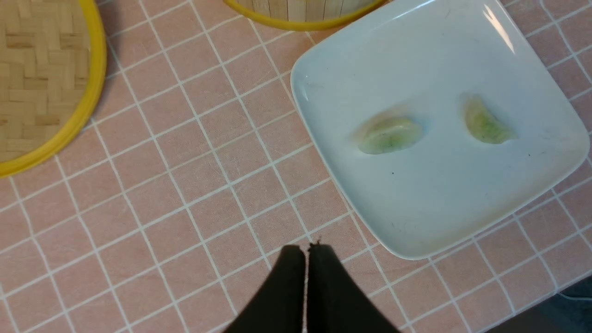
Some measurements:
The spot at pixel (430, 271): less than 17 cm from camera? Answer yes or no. No
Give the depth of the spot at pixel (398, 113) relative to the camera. Depth: 42.6 cm.
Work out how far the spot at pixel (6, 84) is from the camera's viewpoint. Depth: 41.9 cm.
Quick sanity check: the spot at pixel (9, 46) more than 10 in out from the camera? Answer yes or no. Yes
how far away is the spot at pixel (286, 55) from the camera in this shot About 43.6 cm from the camera.
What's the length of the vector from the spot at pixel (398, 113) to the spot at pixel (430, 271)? About 16.0 cm apart.
